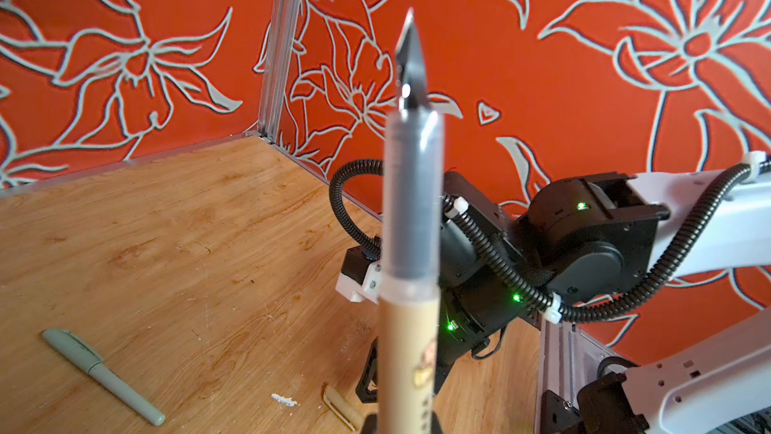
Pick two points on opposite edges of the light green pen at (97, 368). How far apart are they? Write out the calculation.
Physical size ≈ 14.0 cm
Edges: (49, 329), (163, 421)
Size in the image = √((163 − 49)² + (421 − 329)²) = 146 px
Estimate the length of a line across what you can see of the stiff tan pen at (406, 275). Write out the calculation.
Physical size ≈ 1.0 cm
Edges: (383, 275), (437, 276)
Size in the image = √((437 − 383)² + (276 − 275)²) = 54 px
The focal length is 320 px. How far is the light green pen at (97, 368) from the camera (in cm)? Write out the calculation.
Distance = focal length × physical size / size in the image = 320 × 14.0 / 146 = 30.7 cm
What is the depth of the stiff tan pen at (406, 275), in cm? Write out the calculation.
Distance = focal length × physical size / size in the image = 320 × 1.0 / 54 = 5.9 cm
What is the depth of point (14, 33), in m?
0.354
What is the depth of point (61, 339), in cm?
30.2
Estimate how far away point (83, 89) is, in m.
0.433
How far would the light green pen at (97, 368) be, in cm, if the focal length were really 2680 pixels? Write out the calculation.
Distance = focal length × physical size / size in the image = 2680 × 14.0 / 146 = 257.0 cm
